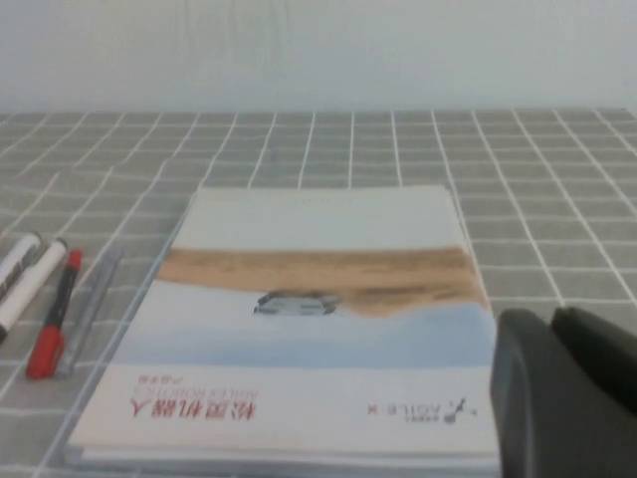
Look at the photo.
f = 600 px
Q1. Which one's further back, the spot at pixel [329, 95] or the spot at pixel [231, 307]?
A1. the spot at pixel [329, 95]

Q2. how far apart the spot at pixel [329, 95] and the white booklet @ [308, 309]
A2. roughly 43.5 centimetres

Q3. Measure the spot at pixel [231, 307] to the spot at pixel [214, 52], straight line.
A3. roughly 44.3 centimetres

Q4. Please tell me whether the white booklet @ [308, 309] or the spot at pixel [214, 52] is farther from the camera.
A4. the spot at pixel [214, 52]

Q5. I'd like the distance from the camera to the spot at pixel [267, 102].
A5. roughly 76.3 centimetres

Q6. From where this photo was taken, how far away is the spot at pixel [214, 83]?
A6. roughly 75.2 centimetres

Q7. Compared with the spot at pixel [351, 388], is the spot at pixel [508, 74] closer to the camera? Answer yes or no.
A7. no

